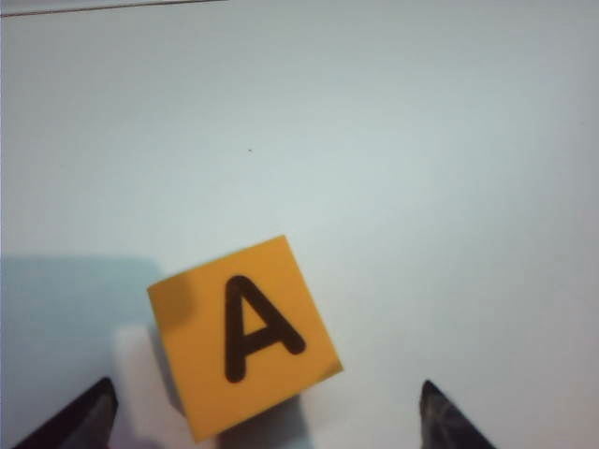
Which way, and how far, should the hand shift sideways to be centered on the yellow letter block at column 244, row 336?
0.011 m to the left
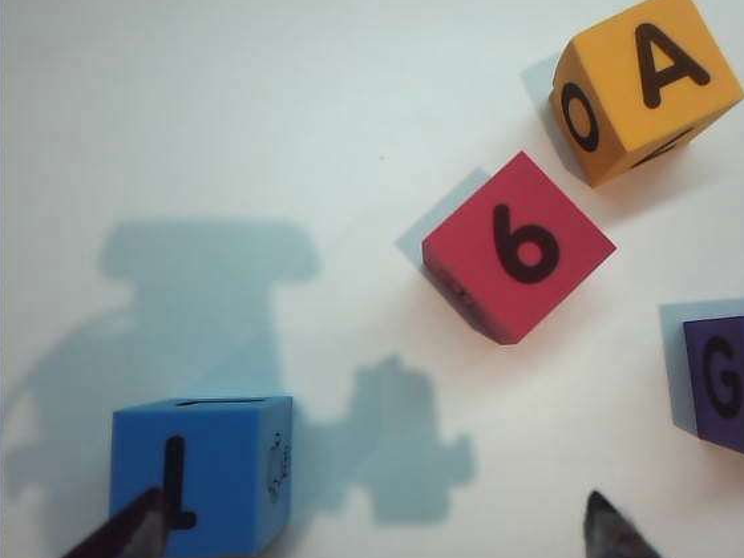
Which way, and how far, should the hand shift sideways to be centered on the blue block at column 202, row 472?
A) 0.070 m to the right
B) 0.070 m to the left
B
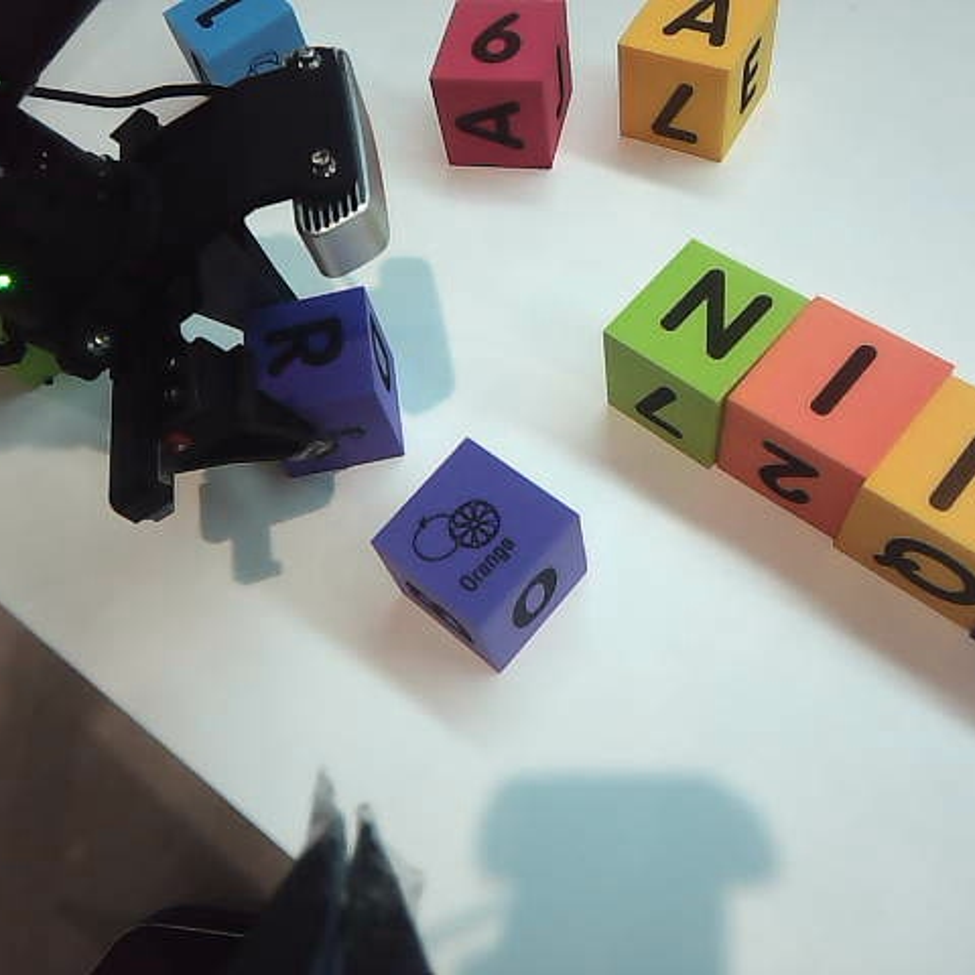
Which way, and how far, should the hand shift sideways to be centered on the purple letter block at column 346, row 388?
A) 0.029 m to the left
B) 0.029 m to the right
A
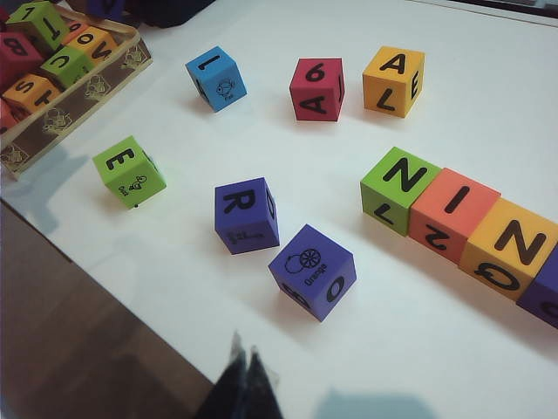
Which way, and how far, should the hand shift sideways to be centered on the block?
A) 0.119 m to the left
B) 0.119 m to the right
B
